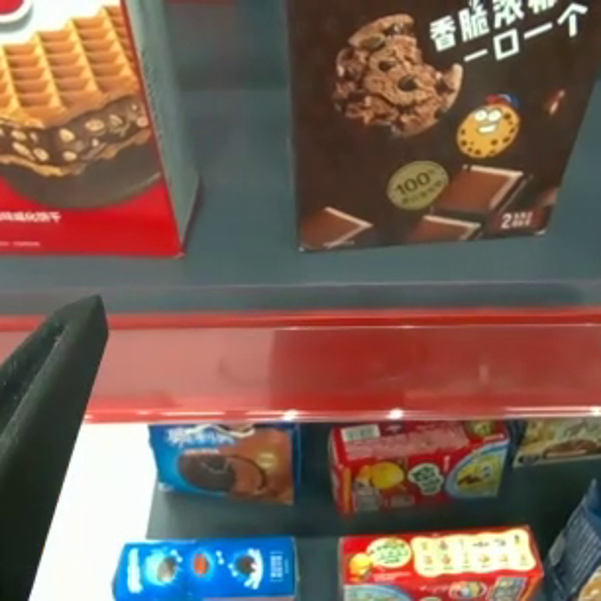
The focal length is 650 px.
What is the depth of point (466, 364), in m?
0.21
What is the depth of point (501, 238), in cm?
21.5
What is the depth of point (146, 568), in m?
0.45
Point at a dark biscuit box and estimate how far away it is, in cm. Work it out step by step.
Pixel: (450, 118)
Opposite edges: (293, 125), (580, 125)
Span in the image = 580 - 293 = 287 px
Actual span ≈ 8.1 cm
Depth = focal length × actual span / span in the image = 650 × 8.1 / 287 = 18.3 cm
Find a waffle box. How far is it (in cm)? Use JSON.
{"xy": [12, 118], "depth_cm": 18.3}
